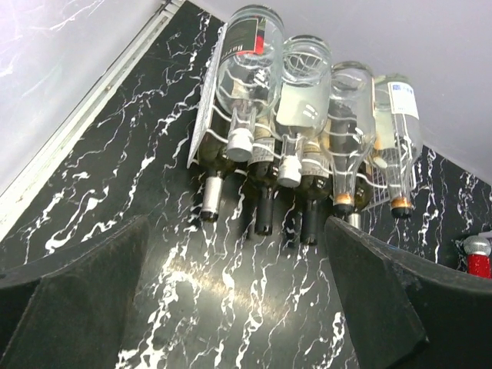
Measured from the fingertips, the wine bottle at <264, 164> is 36.4 cm away.
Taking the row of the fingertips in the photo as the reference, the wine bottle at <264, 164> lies above it.
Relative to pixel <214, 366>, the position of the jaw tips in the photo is higher.
